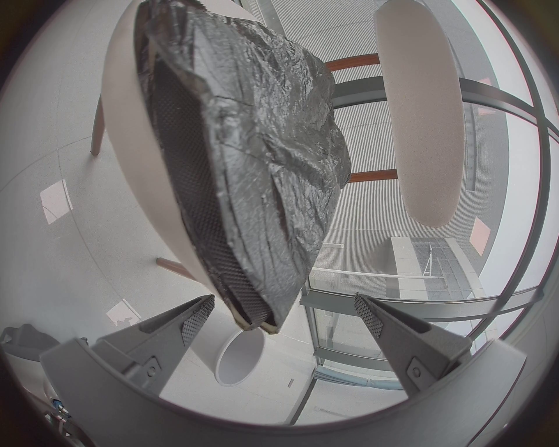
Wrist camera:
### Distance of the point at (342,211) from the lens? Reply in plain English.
The estimated depth of the point at (342,211) from the camera is 87.5 cm.

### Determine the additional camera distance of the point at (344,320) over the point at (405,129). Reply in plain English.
Seen from the camera, the point at (344,320) lies further off than the point at (405,129) by about 107.6 cm.

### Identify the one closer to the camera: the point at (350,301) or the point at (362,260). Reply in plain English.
Depth-wise, of the point at (350,301) and the point at (362,260), the nearer is the point at (362,260).

